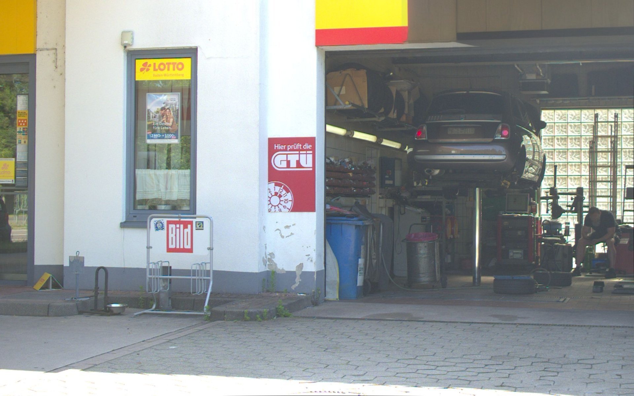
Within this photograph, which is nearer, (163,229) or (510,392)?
(510,392)

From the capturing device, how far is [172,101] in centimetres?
1399

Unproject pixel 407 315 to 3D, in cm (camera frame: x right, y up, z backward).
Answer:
(105, -135, -1270)

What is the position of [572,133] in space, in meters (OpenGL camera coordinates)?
(4.91, 1.15, -21.59)

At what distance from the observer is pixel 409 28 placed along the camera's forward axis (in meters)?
13.3

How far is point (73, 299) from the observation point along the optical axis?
13112 mm

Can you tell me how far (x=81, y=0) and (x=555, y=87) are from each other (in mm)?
9376

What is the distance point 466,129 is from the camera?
51.2 ft

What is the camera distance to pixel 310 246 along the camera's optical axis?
44.8 ft

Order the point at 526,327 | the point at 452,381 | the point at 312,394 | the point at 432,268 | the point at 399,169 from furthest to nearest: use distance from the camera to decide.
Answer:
the point at 399,169 > the point at 432,268 > the point at 526,327 > the point at 452,381 > the point at 312,394

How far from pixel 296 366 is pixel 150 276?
16.9 feet

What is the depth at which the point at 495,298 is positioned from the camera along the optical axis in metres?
14.7

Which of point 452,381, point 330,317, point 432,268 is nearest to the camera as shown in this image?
point 452,381

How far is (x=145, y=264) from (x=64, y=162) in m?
1.86

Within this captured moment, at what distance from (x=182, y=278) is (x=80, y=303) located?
1.20 m

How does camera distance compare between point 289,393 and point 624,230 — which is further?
point 624,230

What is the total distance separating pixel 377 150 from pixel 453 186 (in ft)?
6.78

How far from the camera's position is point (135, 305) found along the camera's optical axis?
1340 centimetres

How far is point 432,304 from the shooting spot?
13802mm

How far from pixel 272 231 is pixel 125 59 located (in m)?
2.83

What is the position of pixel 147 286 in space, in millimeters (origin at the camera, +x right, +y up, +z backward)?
(-2064, -1135, -13921)

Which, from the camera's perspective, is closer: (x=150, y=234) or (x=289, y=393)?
(x=289, y=393)

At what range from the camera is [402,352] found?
993cm
